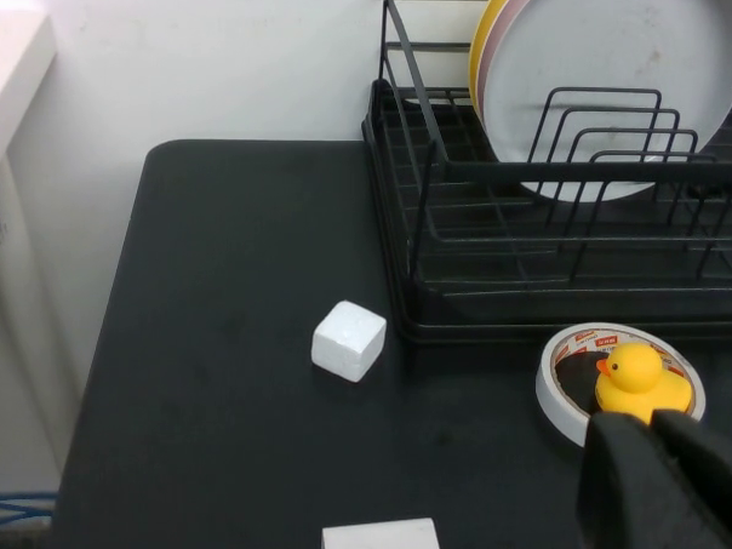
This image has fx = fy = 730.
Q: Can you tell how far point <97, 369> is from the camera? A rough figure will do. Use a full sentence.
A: From where the picture was taken, point <97, 369> is about 46 cm away.
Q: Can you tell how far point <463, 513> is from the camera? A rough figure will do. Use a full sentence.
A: From where the picture was taken, point <463, 513> is about 39 cm away.
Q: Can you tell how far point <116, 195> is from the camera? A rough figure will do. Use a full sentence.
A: From where the picture was taken, point <116, 195> is about 79 cm away.
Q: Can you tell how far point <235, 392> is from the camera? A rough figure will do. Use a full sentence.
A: From where the picture was taken, point <235, 392> is about 45 cm away.
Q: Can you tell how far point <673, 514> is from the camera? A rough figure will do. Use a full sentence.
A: From where the picture was taken, point <673, 514> is about 8 cm away.
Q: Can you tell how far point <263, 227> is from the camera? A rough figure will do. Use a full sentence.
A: From where the picture was taken, point <263, 227> is about 59 cm away.
